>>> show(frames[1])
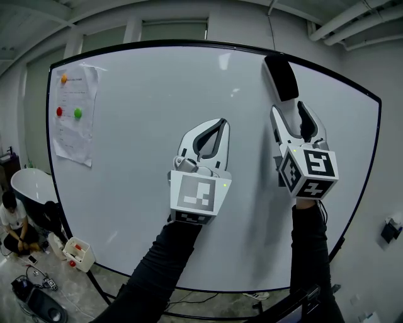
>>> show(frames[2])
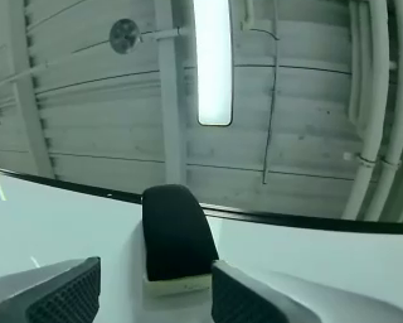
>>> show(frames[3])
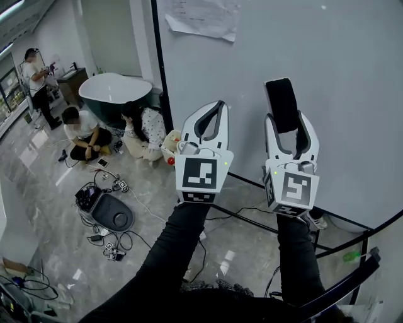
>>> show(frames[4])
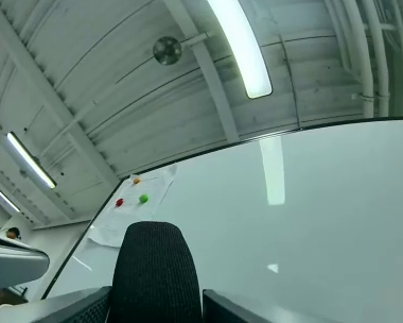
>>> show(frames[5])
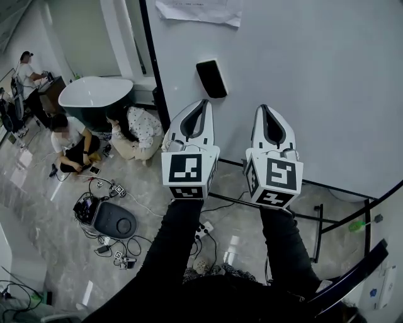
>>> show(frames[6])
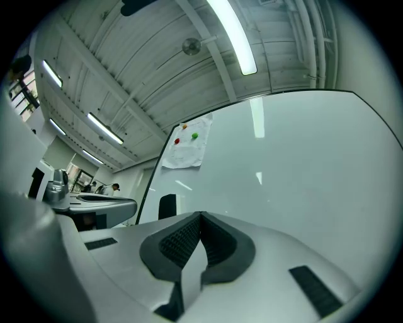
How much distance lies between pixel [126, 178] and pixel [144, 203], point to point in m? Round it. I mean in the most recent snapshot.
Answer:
5.1 metres
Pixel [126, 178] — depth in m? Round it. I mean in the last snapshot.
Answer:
4.0 metres
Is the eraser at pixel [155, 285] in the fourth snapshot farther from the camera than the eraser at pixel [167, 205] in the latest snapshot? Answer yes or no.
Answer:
no
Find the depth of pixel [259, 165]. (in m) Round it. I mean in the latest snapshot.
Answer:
0.2 metres
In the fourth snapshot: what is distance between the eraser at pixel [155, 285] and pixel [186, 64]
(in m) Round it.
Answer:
1.7 metres
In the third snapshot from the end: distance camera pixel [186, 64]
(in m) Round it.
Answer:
1.4 metres
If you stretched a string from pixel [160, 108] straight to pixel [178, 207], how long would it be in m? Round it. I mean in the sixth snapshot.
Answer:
2.0 metres
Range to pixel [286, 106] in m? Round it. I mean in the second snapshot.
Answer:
1.3 metres
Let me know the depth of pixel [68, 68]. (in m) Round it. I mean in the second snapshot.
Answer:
1.4 metres
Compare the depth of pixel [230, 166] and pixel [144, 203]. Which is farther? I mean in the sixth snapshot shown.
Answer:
pixel [144, 203]
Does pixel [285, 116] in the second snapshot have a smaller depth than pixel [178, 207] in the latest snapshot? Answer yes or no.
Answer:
no
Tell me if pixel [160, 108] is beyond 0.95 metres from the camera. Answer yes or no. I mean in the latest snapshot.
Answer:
yes
